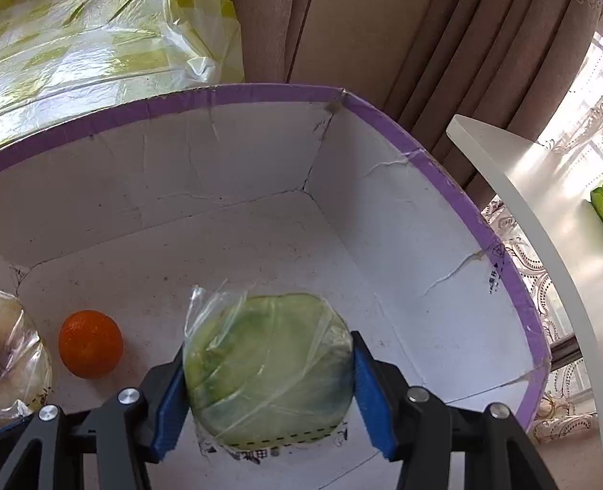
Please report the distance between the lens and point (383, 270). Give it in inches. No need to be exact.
It's roughly 9in from the lens.
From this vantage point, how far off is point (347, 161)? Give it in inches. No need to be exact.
Around 9in.
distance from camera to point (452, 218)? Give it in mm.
Approximately 177mm.
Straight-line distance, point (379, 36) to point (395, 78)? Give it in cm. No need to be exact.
The distance is about 14cm.
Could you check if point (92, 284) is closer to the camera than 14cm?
No.
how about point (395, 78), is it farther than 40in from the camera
No.
